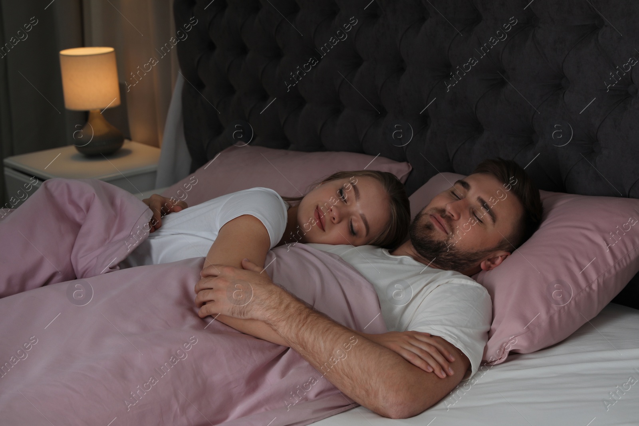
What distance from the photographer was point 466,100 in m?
1.65

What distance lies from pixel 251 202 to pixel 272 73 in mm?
972

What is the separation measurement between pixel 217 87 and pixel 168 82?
18.9 inches

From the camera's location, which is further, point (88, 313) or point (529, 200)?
point (529, 200)

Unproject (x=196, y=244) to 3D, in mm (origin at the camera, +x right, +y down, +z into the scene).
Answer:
(-330, 85, 1466)

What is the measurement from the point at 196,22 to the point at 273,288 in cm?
168

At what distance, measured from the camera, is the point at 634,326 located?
1307 mm

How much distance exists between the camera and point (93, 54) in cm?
262

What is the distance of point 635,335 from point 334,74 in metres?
1.27

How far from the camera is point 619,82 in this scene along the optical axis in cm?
136

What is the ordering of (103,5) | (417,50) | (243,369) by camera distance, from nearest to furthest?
(243,369), (417,50), (103,5)

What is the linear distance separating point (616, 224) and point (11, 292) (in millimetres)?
1448

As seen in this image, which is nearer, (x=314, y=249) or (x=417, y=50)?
(x=314, y=249)

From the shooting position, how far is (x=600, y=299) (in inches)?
50.0

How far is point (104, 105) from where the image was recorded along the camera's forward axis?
271cm

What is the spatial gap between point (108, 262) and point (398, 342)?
0.75 m

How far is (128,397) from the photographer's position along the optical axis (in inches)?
39.0

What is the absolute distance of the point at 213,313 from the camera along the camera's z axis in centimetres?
116

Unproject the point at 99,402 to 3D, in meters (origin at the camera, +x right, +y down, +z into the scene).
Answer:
(-0.39, 0.34, 0.98)

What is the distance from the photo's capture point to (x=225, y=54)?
2357 millimetres

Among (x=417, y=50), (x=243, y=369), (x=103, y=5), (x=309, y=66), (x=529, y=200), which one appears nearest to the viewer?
(x=243, y=369)

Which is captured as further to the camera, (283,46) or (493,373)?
(283,46)

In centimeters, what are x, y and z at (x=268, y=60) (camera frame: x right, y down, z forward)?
(-21, -62, 222)
